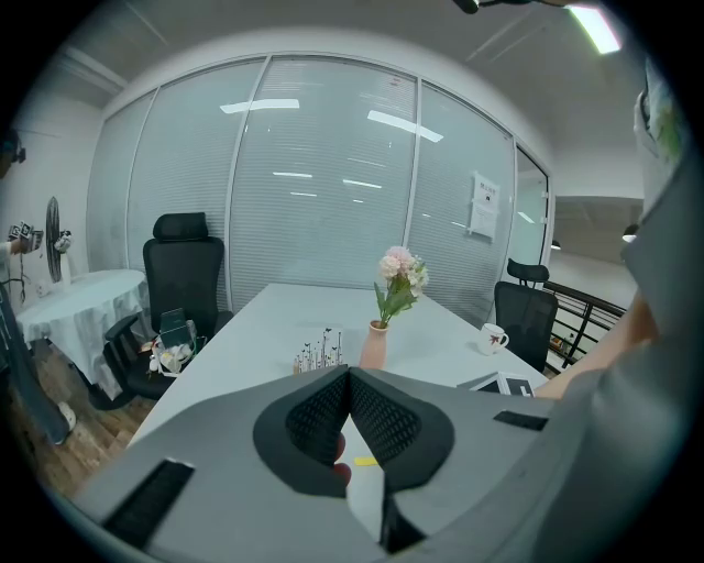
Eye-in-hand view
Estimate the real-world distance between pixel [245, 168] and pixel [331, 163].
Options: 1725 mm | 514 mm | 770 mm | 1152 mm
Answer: 514 mm
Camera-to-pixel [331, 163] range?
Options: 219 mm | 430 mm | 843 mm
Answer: 843 mm
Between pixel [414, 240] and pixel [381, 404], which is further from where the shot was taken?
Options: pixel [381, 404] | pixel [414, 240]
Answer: pixel [414, 240]
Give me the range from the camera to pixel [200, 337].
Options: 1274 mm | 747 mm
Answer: 747 mm
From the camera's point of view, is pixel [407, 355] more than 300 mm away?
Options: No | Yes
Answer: Yes
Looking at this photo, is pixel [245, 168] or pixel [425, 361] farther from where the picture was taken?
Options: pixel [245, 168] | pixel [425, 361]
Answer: pixel [245, 168]
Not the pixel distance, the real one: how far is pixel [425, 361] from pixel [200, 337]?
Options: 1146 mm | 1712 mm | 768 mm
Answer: 1146 mm
